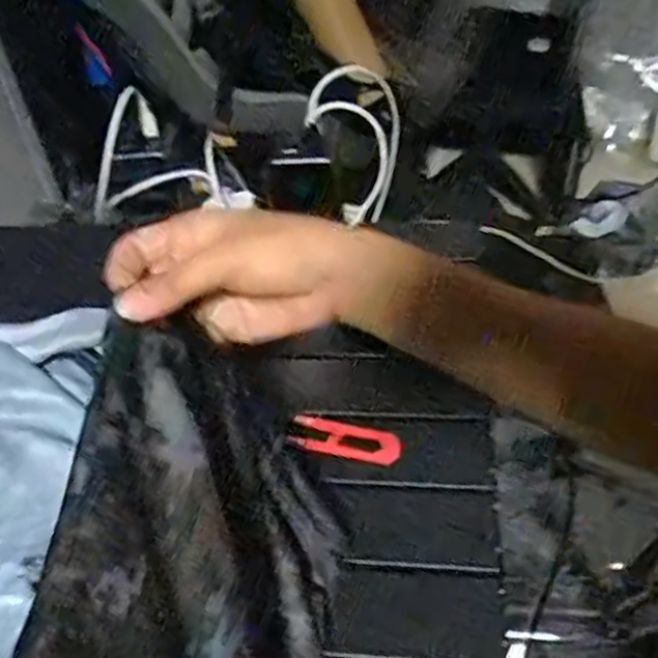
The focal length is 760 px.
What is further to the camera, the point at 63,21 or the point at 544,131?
the point at 544,131

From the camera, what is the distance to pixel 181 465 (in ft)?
1.046

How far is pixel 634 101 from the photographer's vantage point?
1419mm

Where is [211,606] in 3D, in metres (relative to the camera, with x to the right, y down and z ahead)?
(-0.046, 0.110, 0.298)

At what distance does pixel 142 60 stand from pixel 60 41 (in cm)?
14.6

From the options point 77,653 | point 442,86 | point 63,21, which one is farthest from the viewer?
point 442,86

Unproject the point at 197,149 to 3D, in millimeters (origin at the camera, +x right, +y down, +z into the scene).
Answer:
(-221, -300, 1269)

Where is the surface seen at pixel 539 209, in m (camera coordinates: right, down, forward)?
(0.356, -0.202, 1.304)

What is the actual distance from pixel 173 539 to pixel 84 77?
1115 mm

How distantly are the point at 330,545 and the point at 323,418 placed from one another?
11.3cm

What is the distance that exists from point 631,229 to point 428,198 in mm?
344

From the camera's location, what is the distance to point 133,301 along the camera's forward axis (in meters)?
0.350

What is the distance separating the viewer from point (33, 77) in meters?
1.246

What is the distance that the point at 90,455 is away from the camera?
293 mm

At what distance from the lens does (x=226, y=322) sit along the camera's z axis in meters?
0.394

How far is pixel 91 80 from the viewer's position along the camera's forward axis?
4.067 ft

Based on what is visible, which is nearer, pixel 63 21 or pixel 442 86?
pixel 63 21

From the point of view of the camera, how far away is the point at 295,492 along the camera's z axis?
434mm

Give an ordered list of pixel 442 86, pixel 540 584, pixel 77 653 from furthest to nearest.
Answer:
pixel 442 86 → pixel 540 584 → pixel 77 653

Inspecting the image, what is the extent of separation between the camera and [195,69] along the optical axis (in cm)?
116.3

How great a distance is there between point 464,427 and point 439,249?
2.395ft

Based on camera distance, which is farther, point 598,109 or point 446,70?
point 598,109

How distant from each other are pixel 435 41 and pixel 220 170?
1.336 feet
